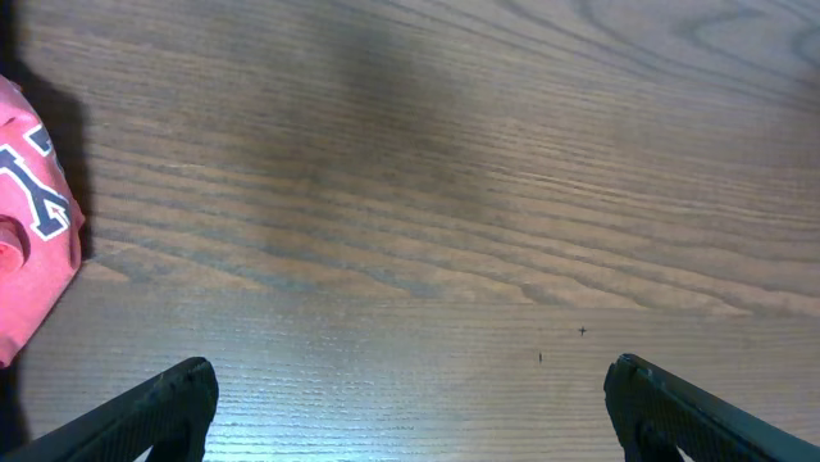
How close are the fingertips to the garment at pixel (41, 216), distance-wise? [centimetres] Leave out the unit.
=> 20.7
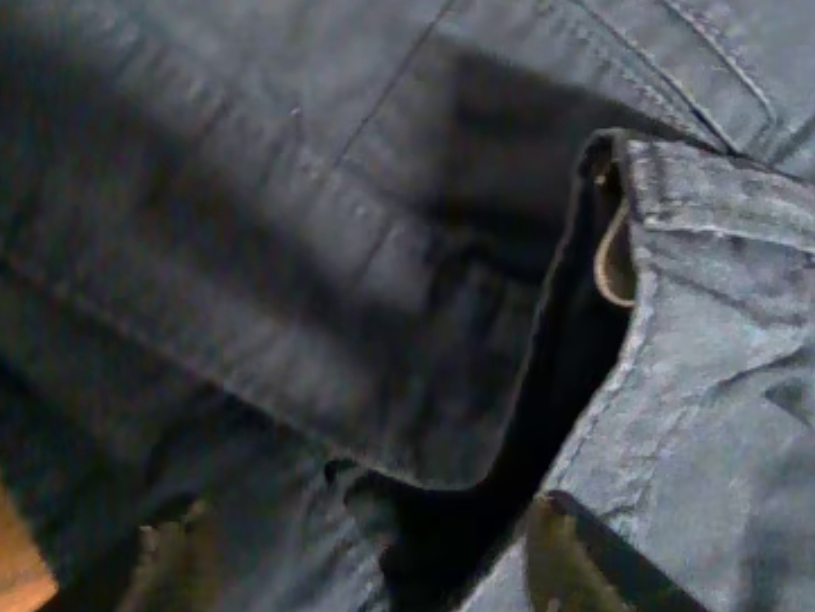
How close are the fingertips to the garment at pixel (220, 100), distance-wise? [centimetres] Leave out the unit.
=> 6.9
